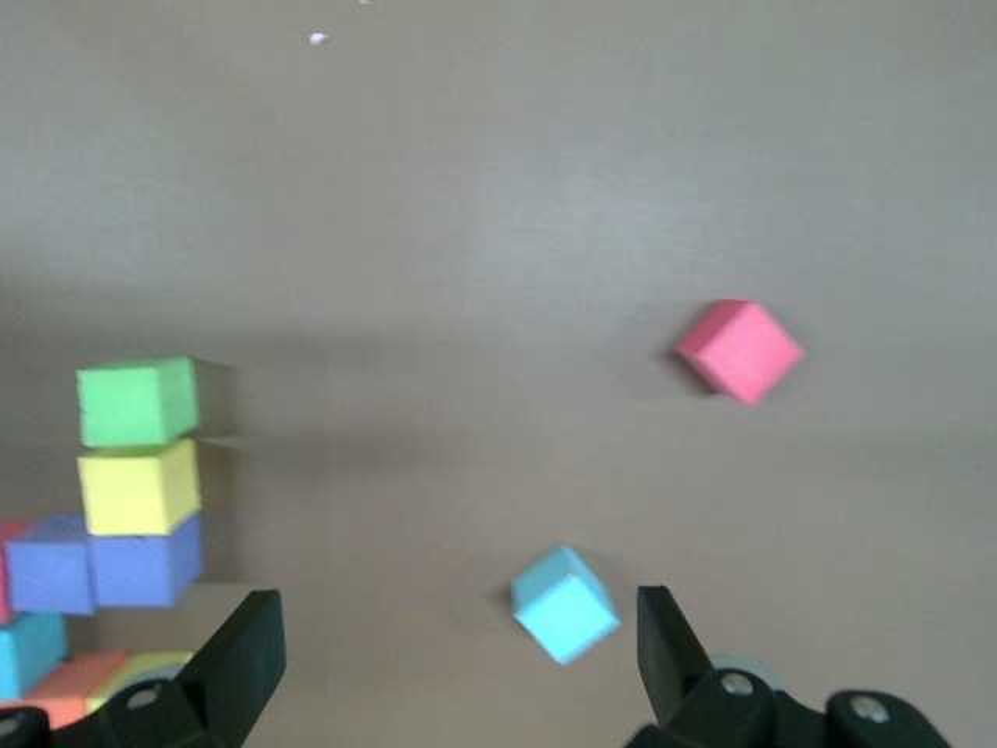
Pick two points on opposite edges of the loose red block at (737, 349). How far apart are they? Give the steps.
Real size ~ 8.8 cm
Opposite edges: (701, 313), (773, 385)
Size in pixels = sqrt((773 - 701)**2 + (385 - 313)**2) = 102 px
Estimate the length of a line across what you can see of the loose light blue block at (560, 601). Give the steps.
Real size ~ 8.3 cm
Opposite edges: (532, 566), (593, 644)
Size in pixels = sqrt((593 - 532)**2 + (644 - 566)**2) = 99 px
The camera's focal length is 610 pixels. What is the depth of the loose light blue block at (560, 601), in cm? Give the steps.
Distance from the camera = focal length * real size / size in pixels = 610 * 8.3 / 99 = 51.1 cm
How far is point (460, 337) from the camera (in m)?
0.515
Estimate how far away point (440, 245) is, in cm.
50.3
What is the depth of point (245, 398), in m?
0.515
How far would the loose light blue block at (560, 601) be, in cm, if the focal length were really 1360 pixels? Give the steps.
Distance from the camera = focal length * real size / size in pixels = 1360 * 8.3 / 99 = 114.0 cm
